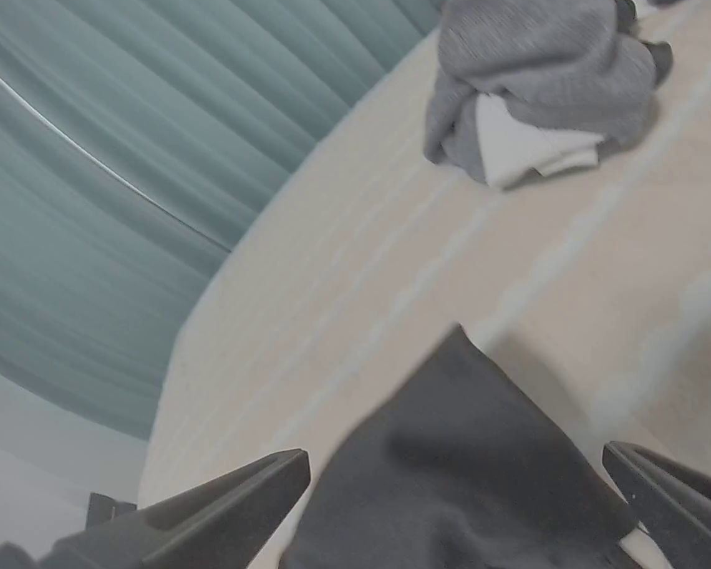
The estimated depth of the point at (609, 343) from the camera is 4.3in.
The estimated depth of the point at (494, 41) from the camera is 6.9in.
The estimated depth of the point at (474, 341) from the camera is 6.7in.
The estimated depth of the point at (634, 302) from the camera is 4.2in.
The estimated depth of the point at (365, 100) from the camera is 34.3in.
The estimated depth of the point at (159, 280) from the camera is 58.4in.
